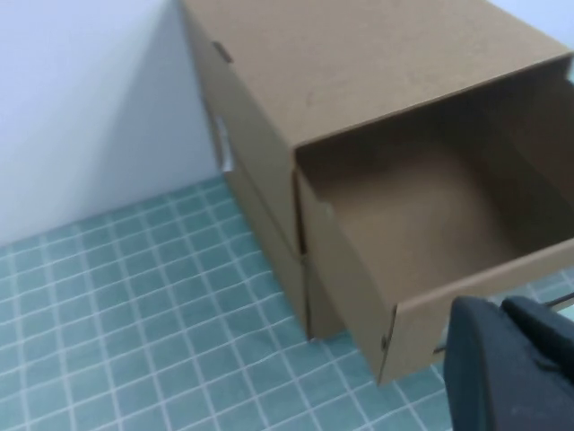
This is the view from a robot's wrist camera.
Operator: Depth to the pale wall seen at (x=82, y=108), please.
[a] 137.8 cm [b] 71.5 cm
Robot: [b]
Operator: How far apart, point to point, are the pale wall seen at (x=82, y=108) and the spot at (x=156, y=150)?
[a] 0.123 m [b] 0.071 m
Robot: [a]
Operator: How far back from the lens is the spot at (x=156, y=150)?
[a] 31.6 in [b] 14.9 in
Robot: [a]
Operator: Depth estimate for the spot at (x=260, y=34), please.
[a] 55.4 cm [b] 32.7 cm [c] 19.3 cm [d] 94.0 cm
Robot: [a]
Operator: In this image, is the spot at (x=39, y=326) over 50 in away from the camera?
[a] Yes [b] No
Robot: [b]
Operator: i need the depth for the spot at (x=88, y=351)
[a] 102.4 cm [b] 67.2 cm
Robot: [b]
